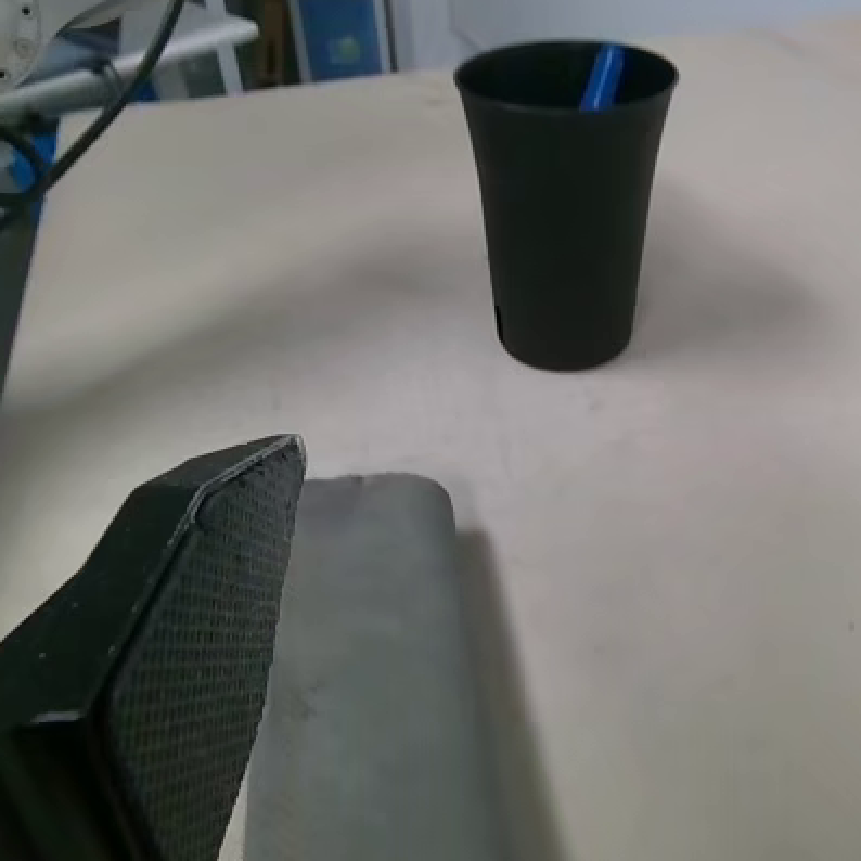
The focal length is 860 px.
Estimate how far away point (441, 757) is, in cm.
20.2
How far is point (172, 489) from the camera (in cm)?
7.5
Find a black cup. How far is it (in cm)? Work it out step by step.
Pixel: (580, 237)
Endpoints: (516, 359), (573, 41)
Span in pixels = sqrt((573 - 516)**2 + (359 - 41)**2) = 323 px
True span ~ 13.0 cm
Depth = focal length * true span / span in pixels = 860 * 13.0 / 323 = 34.6 cm
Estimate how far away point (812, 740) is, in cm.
22.1
